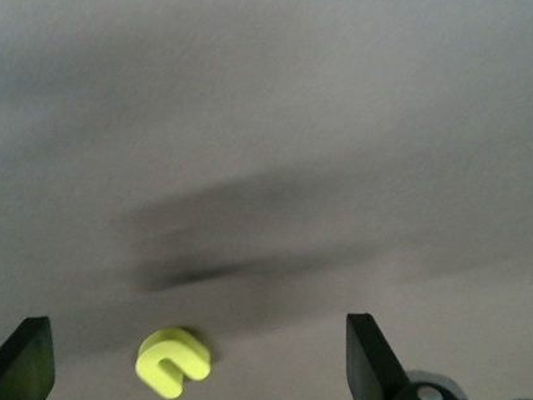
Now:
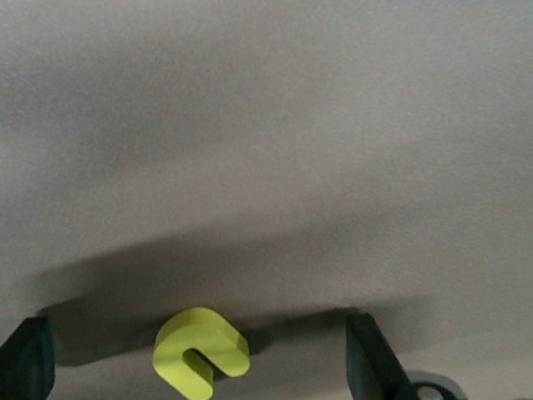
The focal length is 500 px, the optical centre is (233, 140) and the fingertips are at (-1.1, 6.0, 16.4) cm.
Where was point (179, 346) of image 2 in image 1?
[156, 356]
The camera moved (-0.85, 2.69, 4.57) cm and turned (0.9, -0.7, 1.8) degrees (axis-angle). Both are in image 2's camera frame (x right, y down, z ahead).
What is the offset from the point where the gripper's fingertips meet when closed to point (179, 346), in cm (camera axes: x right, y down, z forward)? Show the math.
Same point in image 1: (156, 356)
Lens distortion: small
Without the rotation = (156, 356) rotated by (-0.9, 0.7, -1.8) degrees = (169, 367)
Parallax in y = 367 - 346 = 21 px
Pixels from centre = 367 - 140 = 227 px
Depth = (focal length · move down - pixels from centre · move ahead) / parallax = (500 · 2.69 - 227 · 4.57) / 21 = (1345 - 1037.39) / 21 = 307.61 / 21 = 14.6 cm
Right of the camera = (x - centre x) · depth / focal length = (179 - 233) · 14.6 / 500 = -1.6 cm
Down from the camera = (y - centre y) · depth / focal length = (346 - 140) · 14.6 / 500 = 6.0 cm
Offset = (right, down, depth) - fingertips = (-1.6, 6.0, 14.6) - (-1.1, 6.0, 16.4) = (-0.5, 0.0, -1.8) cm
Between the fingers? yes
